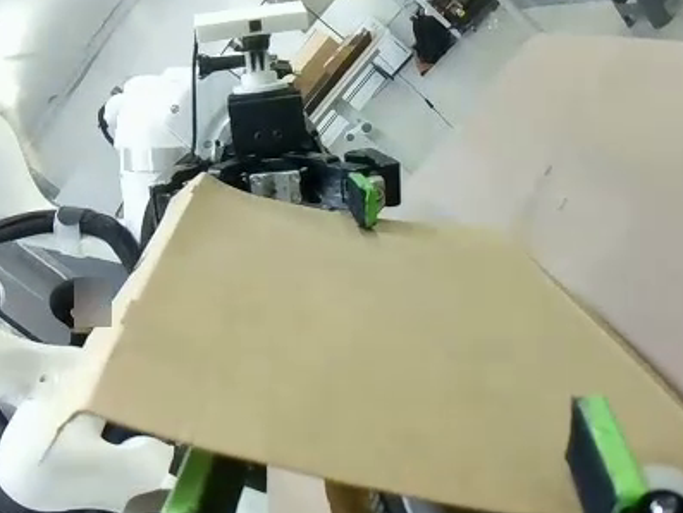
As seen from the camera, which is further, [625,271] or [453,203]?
[453,203]

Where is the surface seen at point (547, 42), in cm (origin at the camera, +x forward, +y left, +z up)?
(73.9, -26.5, 27.6)

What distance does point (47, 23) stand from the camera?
12.477 ft

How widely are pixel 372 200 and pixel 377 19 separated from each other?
217.33 inches

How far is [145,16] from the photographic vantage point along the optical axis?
515.7 centimetres

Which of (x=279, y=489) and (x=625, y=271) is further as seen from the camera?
(x=279, y=489)

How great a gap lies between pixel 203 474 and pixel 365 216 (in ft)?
0.743

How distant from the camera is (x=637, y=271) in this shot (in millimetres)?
373

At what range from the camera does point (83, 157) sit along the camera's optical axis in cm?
540.1

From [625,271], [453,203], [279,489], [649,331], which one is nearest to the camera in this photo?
[649,331]

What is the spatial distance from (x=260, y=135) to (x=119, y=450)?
45.7 cm

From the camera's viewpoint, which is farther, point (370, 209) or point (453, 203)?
point (453, 203)

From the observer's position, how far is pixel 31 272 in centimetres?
478.1

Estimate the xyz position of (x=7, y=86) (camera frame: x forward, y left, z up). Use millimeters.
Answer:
(3856, 2373, 1174)

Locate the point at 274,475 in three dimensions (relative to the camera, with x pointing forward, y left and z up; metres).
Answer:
(0.627, 0.072, -0.231)

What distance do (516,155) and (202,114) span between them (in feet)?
1.095

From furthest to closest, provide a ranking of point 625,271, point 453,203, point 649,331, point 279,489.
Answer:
point 453,203 > point 279,489 > point 625,271 > point 649,331

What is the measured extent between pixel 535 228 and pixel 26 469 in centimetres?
56.7

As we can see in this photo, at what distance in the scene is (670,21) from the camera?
221.1 centimetres

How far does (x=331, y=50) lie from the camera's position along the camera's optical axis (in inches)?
83.65

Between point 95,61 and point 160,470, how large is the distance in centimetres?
532.4

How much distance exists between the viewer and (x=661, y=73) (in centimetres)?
47.9

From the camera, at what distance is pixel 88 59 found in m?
5.140
